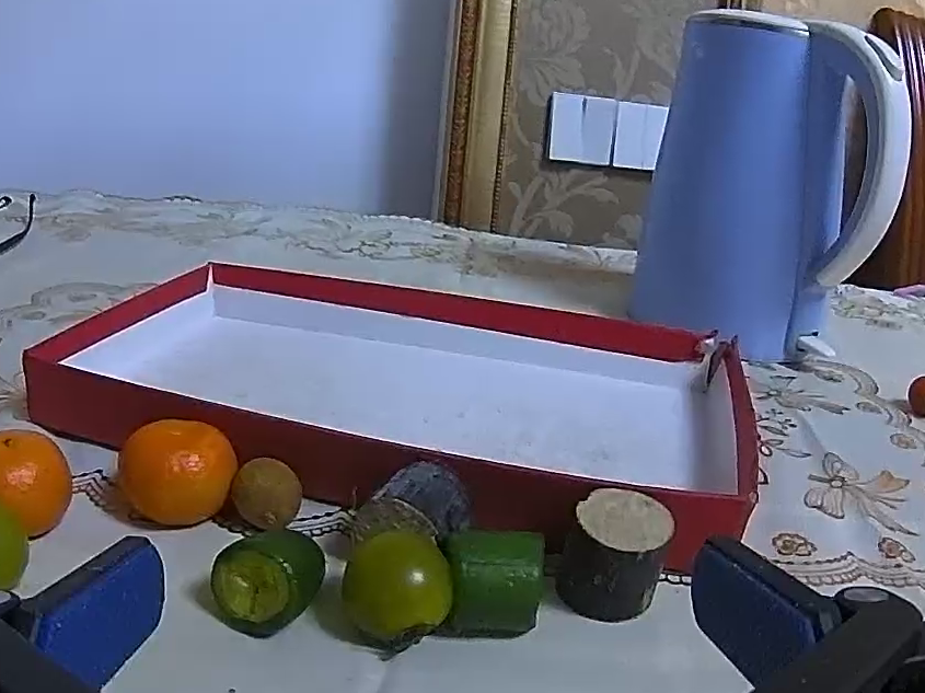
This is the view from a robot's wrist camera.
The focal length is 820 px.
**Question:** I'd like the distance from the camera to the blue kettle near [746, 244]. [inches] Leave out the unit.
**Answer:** 19.7

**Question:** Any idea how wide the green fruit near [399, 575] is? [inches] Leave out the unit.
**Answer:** 1.3

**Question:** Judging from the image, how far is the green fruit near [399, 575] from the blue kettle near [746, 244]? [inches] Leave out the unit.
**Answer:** 14.5

